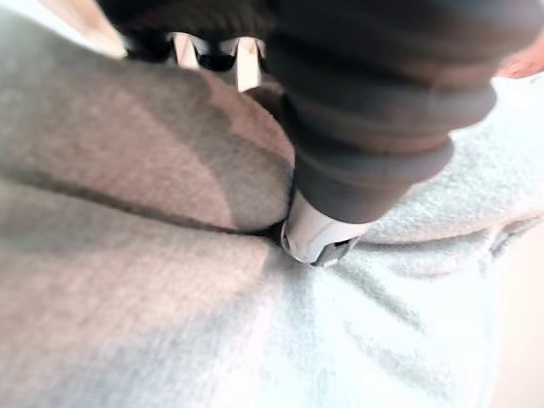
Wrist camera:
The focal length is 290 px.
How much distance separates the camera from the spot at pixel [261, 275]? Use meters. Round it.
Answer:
About 0.09 m
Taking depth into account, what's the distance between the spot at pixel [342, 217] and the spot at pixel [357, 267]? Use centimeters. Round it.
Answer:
About 4 cm
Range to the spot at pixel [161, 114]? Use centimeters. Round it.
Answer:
About 8 cm
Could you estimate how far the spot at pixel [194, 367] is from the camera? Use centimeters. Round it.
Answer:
About 8 cm
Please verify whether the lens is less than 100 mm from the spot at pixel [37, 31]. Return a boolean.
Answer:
True
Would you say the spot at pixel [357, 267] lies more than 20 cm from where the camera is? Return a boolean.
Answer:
False
